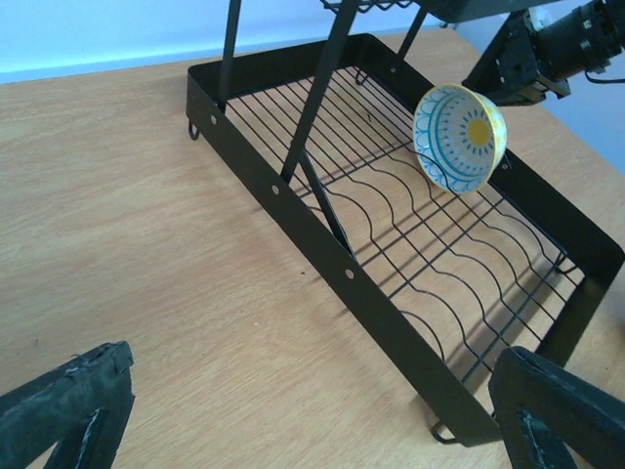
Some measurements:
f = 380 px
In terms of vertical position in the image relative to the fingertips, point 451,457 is further down.
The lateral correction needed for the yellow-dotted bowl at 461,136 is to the right.
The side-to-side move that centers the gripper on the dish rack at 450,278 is 5.6 inches to the right.
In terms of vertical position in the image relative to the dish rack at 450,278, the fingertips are further down.
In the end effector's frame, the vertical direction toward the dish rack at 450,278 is down.
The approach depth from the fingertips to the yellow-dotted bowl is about 14.9 inches.
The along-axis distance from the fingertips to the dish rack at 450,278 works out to 10.6 inches.
